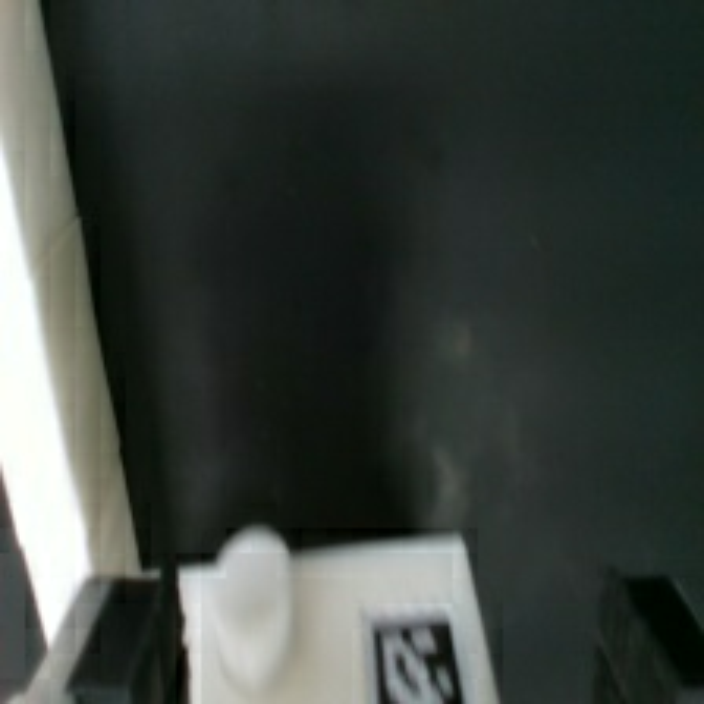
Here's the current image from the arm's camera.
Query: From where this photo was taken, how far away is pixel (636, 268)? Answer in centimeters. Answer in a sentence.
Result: From the lens, pixel (636, 268) is about 17.8 centimeters away.
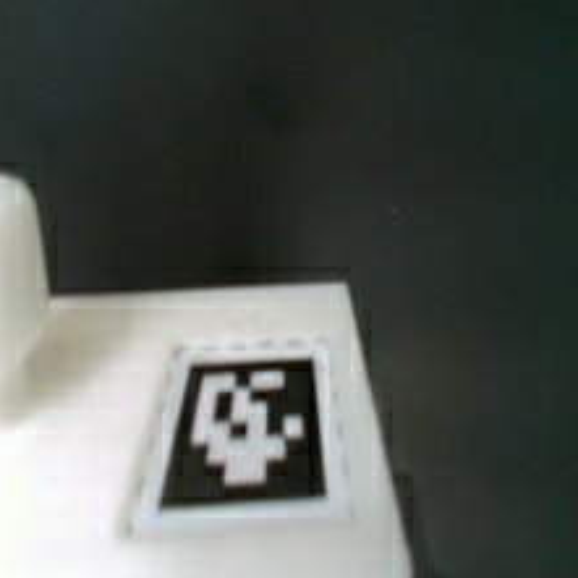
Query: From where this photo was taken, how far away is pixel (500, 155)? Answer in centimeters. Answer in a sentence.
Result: From the lens, pixel (500, 155) is about 12.8 centimeters away.
